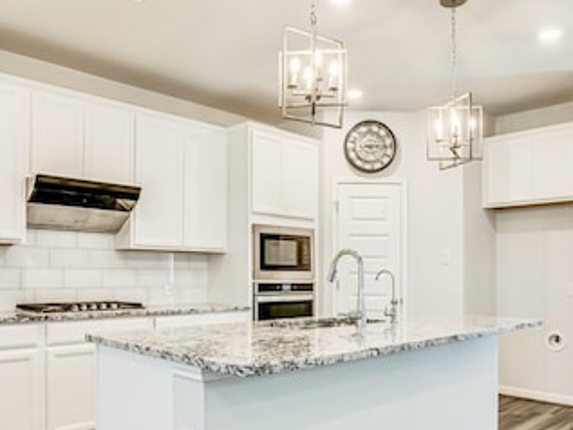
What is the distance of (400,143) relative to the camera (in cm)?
535

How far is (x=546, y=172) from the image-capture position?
15.9ft

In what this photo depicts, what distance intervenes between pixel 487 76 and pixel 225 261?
8.60 ft

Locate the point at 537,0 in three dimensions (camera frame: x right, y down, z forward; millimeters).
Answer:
(1438, -1206, 3254)

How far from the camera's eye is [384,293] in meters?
5.12

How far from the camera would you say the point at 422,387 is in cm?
263

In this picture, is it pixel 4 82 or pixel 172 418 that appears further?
pixel 4 82

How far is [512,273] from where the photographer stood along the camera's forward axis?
5282 mm

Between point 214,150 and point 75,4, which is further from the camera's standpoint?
point 214,150

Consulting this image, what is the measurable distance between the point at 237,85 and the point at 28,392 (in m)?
2.85

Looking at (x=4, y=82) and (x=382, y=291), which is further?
(x=382, y=291)

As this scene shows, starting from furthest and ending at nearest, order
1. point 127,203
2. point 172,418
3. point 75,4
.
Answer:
point 127,203 > point 75,4 > point 172,418

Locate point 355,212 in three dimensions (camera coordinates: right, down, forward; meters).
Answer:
(0.66, -0.01, 5.23)

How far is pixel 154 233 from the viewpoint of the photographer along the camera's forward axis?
14.2ft

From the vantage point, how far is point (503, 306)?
5.33 meters

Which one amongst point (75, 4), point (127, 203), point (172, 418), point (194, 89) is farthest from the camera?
point (194, 89)

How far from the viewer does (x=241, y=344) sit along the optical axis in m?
1.99

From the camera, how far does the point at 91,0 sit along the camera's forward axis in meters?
3.35

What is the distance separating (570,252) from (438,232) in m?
1.19

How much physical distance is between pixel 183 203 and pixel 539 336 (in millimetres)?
3470

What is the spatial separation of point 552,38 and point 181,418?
3402 mm

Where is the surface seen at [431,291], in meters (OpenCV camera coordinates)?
(1.37, 0.73, 5.10)

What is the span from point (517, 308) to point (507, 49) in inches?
99.3
